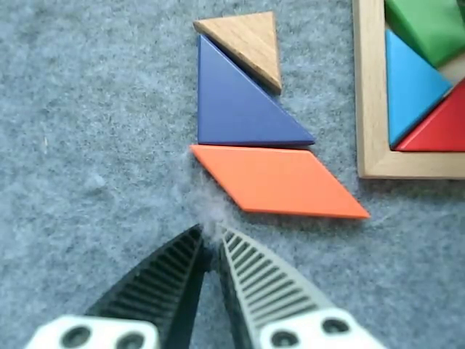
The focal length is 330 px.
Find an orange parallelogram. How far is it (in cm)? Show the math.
Position in the image: (280, 182)
Edge pixels: (277, 213), (282, 149)
Apparent size = √((282 - 277)² + (213 - 149)²) = 64 px
True size ≈ 2.5 cm
Distance = focal length × true size / apparent size = 330 × 2.5 / 64 = 12.9 cm
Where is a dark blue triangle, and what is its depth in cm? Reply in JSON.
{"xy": [240, 109], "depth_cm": 13.0}
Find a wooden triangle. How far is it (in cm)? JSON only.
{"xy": [247, 40], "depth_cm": 13.3}
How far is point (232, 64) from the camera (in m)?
0.13
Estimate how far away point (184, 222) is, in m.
0.14
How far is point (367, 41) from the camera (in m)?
0.13
